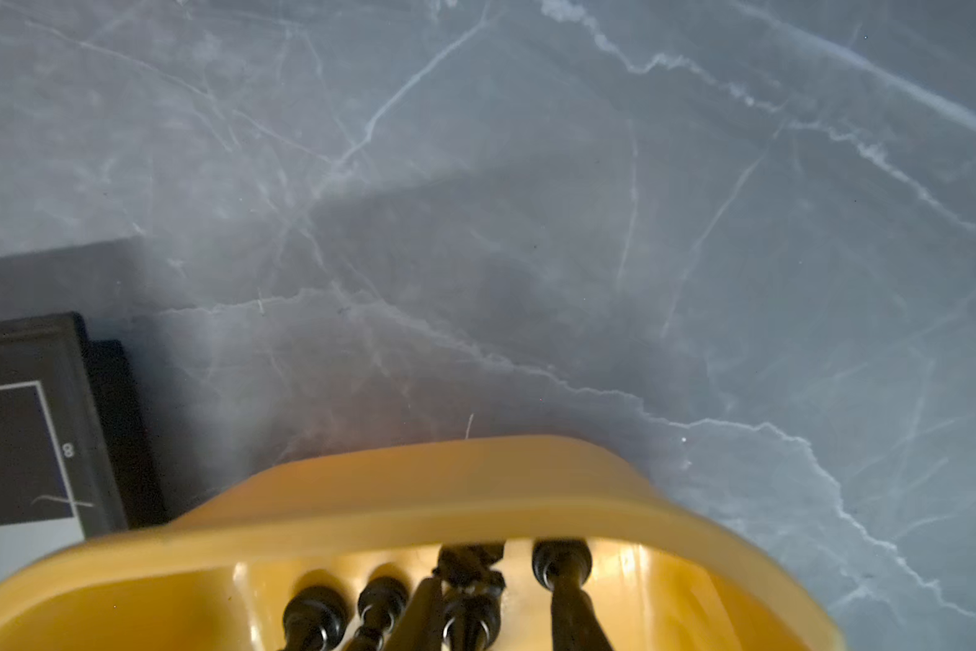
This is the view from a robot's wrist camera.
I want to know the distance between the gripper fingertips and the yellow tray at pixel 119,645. 91 millimeters
